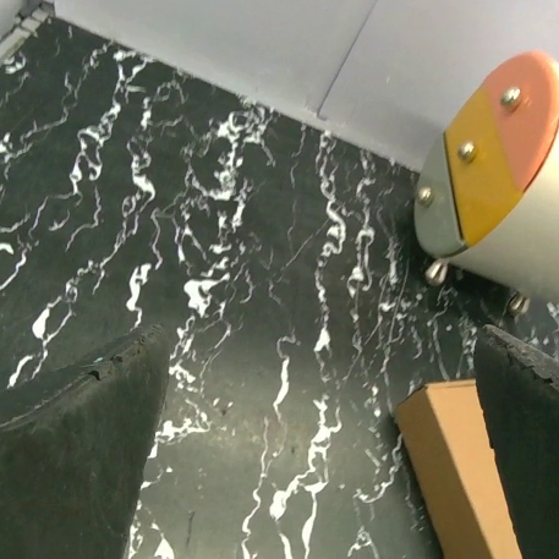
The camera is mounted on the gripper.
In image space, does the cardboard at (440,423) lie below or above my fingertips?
In the image, the cardboard at (440,423) is below the fingertips.
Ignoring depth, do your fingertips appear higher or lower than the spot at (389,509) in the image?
The fingertips are higher in the image.
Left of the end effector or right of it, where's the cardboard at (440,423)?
My answer: right.
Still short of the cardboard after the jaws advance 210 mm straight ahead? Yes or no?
No.
